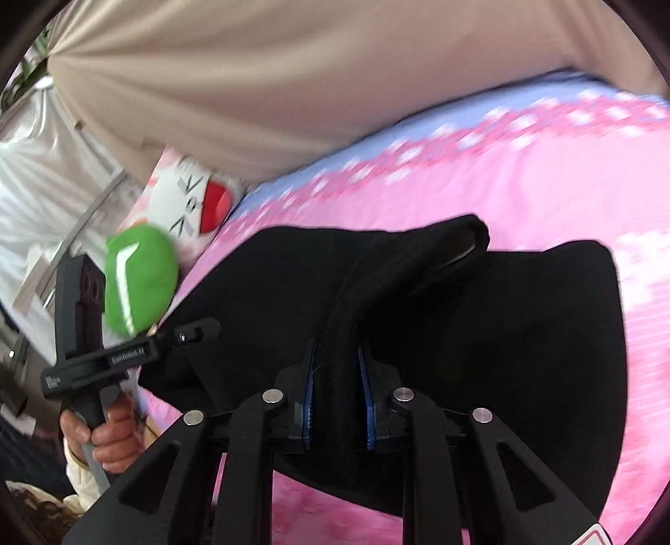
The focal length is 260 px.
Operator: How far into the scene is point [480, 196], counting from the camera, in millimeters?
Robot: It's about 226 mm away.
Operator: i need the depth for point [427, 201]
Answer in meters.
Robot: It's 0.273 m away.
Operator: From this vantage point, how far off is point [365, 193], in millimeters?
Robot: Close to 367 mm.
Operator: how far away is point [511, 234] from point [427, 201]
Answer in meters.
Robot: Roughly 0.114 m in a straight line.
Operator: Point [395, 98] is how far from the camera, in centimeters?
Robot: It's roughly 36.4 cm from the lens.
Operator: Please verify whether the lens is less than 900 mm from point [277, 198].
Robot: Yes
